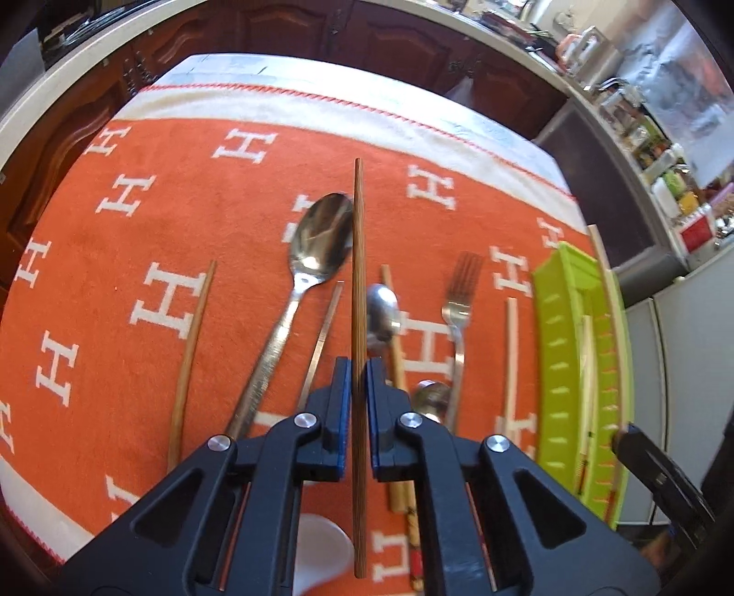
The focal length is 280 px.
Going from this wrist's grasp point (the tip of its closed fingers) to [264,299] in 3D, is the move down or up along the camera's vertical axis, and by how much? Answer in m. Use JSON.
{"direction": "up", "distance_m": 0.028}

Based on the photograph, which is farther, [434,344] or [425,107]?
[425,107]

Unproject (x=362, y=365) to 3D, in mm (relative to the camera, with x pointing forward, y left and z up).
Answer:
(118, -1, -33)

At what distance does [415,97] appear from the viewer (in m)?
0.333

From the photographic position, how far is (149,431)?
0.117m

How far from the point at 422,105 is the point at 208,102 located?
276 mm

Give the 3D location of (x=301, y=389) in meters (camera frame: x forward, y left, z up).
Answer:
(0.154, 0.034, -0.058)

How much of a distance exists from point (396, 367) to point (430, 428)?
0.096m

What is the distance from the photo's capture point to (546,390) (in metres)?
0.189

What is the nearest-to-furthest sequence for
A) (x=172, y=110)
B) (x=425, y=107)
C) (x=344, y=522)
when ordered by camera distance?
(x=344, y=522) < (x=172, y=110) < (x=425, y=107)

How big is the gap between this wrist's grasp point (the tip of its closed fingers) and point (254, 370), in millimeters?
65

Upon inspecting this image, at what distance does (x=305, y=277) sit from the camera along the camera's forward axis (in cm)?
17.8

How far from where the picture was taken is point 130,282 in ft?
0.479

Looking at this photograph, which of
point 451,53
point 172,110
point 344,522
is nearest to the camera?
point 344,522

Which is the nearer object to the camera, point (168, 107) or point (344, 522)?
point (344, 522)

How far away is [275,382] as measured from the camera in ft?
0.499

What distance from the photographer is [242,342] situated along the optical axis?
156 millimetres

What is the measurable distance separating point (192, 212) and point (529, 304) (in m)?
0.293

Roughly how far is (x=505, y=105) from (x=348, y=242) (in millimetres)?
954

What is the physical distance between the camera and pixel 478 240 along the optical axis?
0.238 m

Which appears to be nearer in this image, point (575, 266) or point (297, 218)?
point (297, 218)

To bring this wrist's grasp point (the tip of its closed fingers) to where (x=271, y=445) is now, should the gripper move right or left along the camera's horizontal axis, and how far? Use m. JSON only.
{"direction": "left", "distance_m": 0.024}

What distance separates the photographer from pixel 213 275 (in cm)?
16.5

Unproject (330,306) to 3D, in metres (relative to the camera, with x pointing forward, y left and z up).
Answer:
(0.179, 0.019, -0.011)

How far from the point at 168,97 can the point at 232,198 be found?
213mm

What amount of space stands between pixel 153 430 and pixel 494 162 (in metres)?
0.425

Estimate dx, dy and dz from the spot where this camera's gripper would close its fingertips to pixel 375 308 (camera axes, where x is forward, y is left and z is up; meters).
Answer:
(0.047, -0.010, 0.022)
